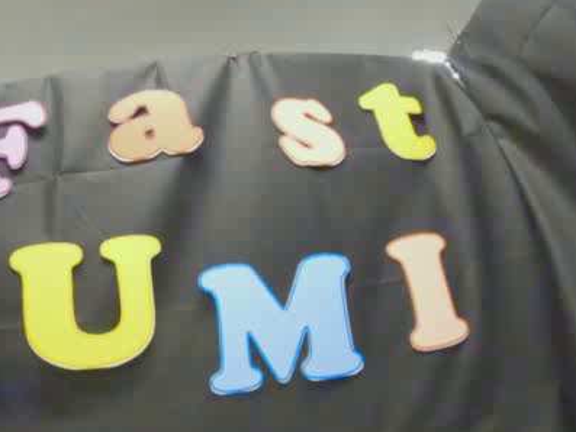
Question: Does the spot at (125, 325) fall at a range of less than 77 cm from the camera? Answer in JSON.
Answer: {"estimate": false}

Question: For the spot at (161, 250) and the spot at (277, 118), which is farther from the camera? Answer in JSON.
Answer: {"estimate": "spot at (277, 118)"}

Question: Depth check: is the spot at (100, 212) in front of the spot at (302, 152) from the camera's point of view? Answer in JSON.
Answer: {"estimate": true}

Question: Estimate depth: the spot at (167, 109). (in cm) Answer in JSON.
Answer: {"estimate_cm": 126.3}

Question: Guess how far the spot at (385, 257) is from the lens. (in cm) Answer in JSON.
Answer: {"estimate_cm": 119.7}

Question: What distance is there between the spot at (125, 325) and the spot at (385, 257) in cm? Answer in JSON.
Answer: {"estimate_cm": 68.4}

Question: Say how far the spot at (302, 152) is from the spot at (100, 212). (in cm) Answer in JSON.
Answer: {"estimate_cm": 58.2}

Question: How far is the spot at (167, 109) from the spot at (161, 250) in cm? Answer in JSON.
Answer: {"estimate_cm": 47.1}

